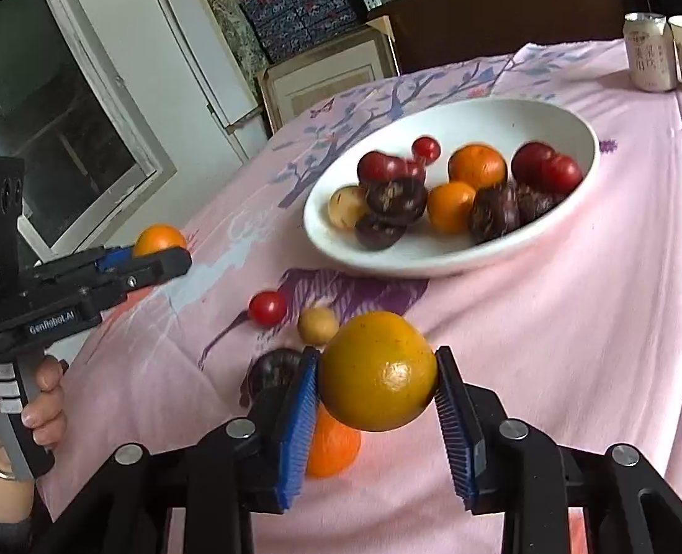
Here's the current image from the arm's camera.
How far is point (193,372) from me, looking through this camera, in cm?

30.1 cm, roughly.

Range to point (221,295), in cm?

Close to 36.9 cm.

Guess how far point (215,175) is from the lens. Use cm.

Roughly 147.2 cm.

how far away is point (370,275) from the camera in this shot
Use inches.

11.3 in.

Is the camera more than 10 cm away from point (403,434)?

Yes

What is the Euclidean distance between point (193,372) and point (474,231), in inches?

Best guess: 9.7 in.

